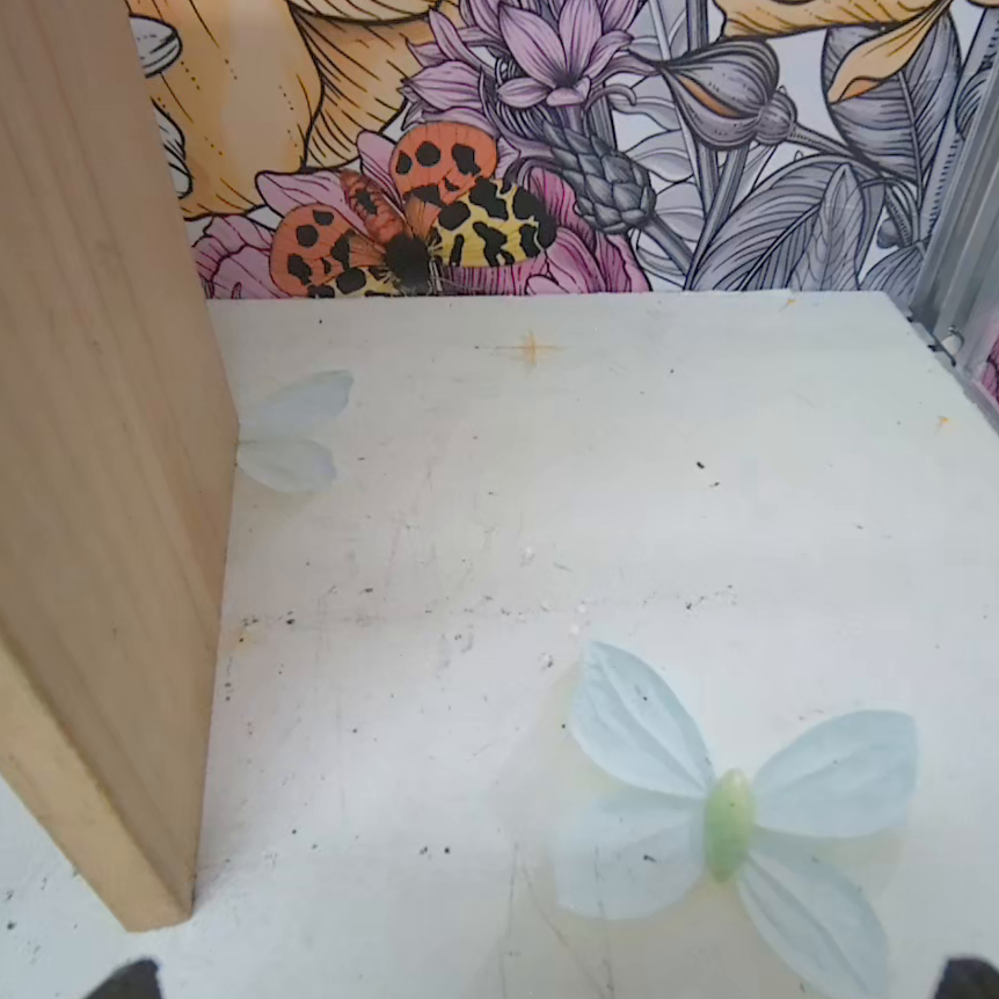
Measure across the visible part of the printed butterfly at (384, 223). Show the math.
Actual span ≈ 13.2 cm
Edges: (270, 263), (503, 182)
Span in the image = √((503 − 270)² + (263 − 182)²) = 247 px
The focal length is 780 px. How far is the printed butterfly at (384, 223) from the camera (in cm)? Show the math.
Depth = focal length × actual span ÷ span in the image = 780 × 13.2 ÷ 247 = 41.7 cm
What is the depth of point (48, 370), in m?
0.144
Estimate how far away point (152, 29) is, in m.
0.345
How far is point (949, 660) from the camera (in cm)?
25.7
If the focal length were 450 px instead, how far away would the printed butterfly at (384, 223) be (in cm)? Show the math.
Depth = focal length × actual span ÷ span in the image = 450 × 13.2 ÷ 247 = 24.0 cm
